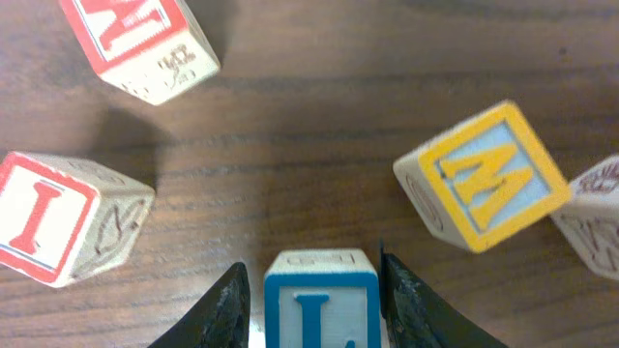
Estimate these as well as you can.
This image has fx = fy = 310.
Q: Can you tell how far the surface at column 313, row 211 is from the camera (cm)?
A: 11.3
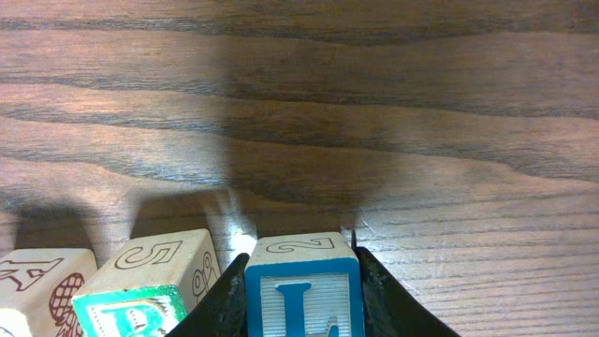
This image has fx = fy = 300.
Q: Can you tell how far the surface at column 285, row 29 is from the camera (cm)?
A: 8.9
